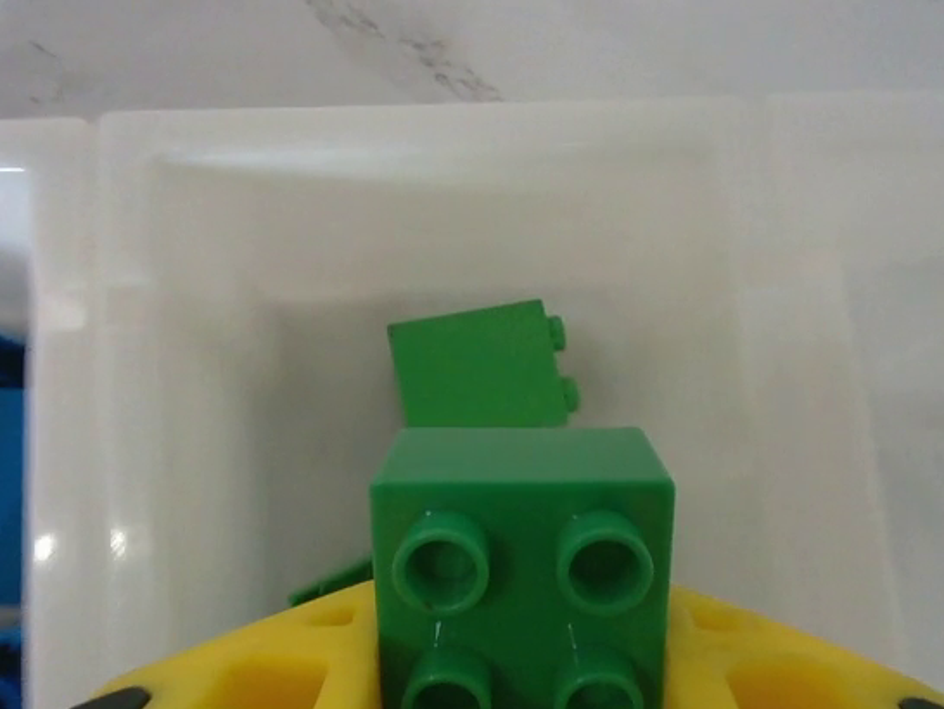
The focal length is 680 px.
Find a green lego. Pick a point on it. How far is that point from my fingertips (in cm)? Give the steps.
Where the fingertips would meet: pixel (523, 623), depth: about 9.5 cm
Green lego: pixel (524, 540), depth: about 6.9 cm
Ahead = object depth - fingertip depth = 6.9 - 9.5 = -2.6 cm
Right of the fingertips: about 0.0 cm
Down from the fingertips: about -1.7 cm
Total distance = sqrt(ahead^2 + right^2 + down^2) = sqrt((-2.6)^2 + 0.0^2 + (-1.7)^2) = 3.1 cm
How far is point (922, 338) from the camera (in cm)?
20.9
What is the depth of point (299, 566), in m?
0.181
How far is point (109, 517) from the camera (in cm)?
10.7
